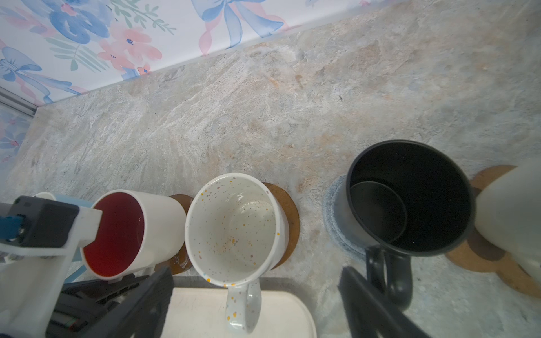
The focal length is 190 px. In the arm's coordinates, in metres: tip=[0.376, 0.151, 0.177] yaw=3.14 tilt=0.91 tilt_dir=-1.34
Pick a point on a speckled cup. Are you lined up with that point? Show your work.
Speckled cup: at (234, 225)
Where the gripper would land, going straight down: (290, 264)
Offset right in the image ≈ -0.069 m
Offset up in the image ≈ 0.045 m
Image right, in the arm's axes = (cos(yaw), sin(yaw)) = (cos(3.14), sin(3.14)) = (-1.000, 0.002)
Image up, in the arm's axes = (-sin(yaw), cos(yaw)) = (-0.002, -1.000)
Move = offset right × image right + offset up × image up = -0.069 × (-1.000, 0.002) + 0.045 × (-0.002, -1.000) = (0.069, -0.045) m
New position = tip + move = (0.376, 0.151) + (0.069, -0.045) = (0.445, 0.106) m
Length of the move = √(0.069² + (-0.045)²) = 0.082 m
Lined up (within 0.02 m)? 0.082 ≥ 0.02, so no
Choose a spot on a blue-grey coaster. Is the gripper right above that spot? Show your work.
Blue-grey coaster: at (333, 222)
Where the gripper would land, going straight down: (290, 264)
Offset right in the image ≈ 0.057 m
Offset up in the image ≈ 0.043 m
Image right, in the arm's axes = (cos(yaw), sin(yaw)) = (cos(3.14), sin(3.14)) = (-1.000, 0.002)
Image up, in the arm's axes = (-sin(yaw), cos(yaw)) = (-0.002, -1.000)
Move = offset right × image right + offset up × image up = 0.057 × (-1.000, 0.002) + 0.043 × (-0.002, -1.000) = (-0.057, -0.043) m
New position = tip + move = (0.376, 0.151) + (-0.057, -0.043) = (0.319, 0.108) m
Length of the move = √((-0.057)² + (-0.043)²) = 0.071 m
Lined up (within 0.02 m)? 0.071 ≥ 0.02, so no
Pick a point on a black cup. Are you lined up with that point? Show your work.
Black cup: at (410, 198)
Where the gripper would land, going straight down: (290, 264)
Offset right in the image ≈ 0.135 m
Offset up in the image ≈ 0.060 m
Image right, in the arm's axes = (cos(yaw), sin(yaw)) = (cos(3.14), sin(3.14)) = (-1.000, 0.002)
Image up, in the arm's axes = (-sin(yaw), cos(yaw)) = (-0.002, -1.000)
Move = offset right × image right + offset up × image up = 0.135 × (-1.000, 0.002) + 0.060 × (-0.002, -1.000) = (-0.135, -0.060) m
New position = tip + move = (0.376, 0.151) + (-0.135, -0.060) = (0.241, 0.091) m
Length of the move = √((-0.135)² + (-0.060)²) = 0.148 m
Lined up (within 0.02 m)? 0.148 ≥ 0.02, so no
